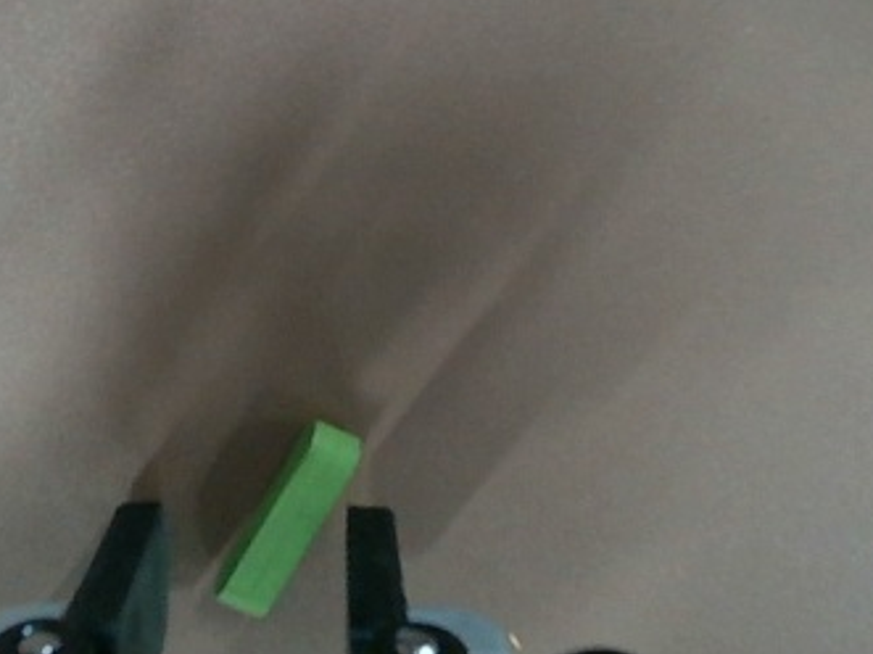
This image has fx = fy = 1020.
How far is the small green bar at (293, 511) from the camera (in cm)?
16.4
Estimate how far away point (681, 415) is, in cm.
16.4
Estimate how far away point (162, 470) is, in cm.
15.6
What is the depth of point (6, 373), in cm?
15.0
